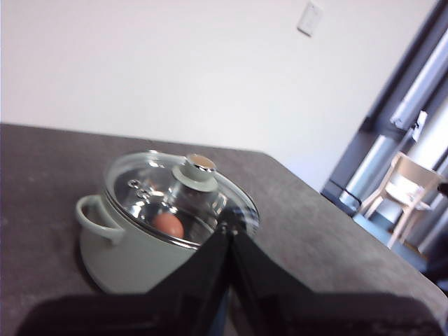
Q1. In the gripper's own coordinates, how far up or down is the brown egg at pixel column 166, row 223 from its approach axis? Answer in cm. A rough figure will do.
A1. It's 17 cm down.

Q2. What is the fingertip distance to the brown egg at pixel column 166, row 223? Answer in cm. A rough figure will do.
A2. 36 cm in a straight line.

